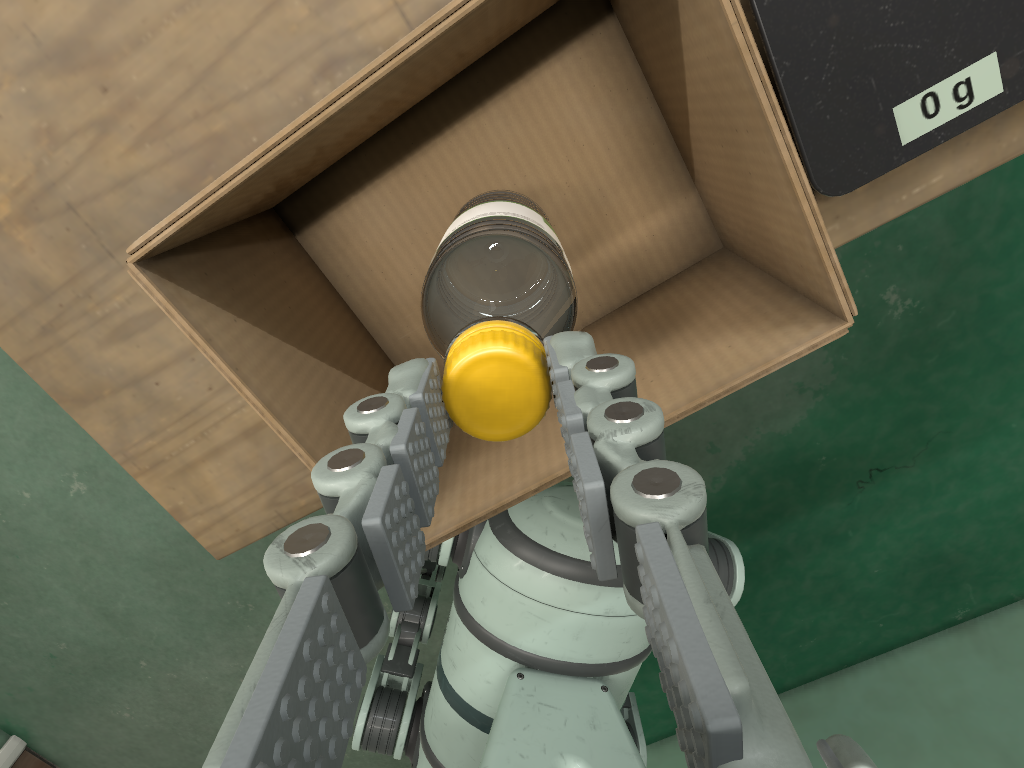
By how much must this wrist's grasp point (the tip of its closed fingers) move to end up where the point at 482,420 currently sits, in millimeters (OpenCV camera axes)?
(-4, 3, 13)

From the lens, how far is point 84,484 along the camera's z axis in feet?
4.514

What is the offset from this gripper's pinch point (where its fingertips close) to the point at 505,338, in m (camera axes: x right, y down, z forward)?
(0.002, -0.020, 0.008)

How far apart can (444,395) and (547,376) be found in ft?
0.094

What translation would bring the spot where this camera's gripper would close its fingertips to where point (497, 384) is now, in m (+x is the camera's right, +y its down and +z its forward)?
(0.000, -0.007, 0.008)

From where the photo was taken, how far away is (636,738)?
910 mm

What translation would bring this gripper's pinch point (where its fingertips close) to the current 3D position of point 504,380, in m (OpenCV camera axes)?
(0.002, -0.009, 0.008)

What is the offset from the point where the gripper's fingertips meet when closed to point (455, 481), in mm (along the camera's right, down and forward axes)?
(-29, 49, 187)

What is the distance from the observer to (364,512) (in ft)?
0.355

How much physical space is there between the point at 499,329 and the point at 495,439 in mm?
31

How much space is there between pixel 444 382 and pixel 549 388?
0.094 ft

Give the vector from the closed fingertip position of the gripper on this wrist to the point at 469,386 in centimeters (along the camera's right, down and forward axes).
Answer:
(-0.8, -0.7, 0.8)

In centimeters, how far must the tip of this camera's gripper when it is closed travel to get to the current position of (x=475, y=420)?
1.5

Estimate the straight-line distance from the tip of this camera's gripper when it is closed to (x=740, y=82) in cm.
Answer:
17.0

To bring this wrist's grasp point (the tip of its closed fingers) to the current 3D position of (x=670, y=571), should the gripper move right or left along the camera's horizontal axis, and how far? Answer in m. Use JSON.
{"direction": "right", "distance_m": 0.025}

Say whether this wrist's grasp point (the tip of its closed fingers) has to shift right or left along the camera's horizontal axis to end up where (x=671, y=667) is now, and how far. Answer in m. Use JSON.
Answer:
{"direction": "right", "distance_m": 0.023}

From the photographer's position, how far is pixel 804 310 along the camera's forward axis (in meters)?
0.279

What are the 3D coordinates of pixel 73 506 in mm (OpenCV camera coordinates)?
(-1063, 297, 1402)

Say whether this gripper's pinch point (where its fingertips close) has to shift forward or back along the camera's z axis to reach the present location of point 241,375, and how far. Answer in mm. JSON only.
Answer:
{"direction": "forward", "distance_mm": 114}

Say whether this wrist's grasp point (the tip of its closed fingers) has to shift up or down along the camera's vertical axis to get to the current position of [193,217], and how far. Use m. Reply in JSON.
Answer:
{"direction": "up", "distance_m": 0.074}
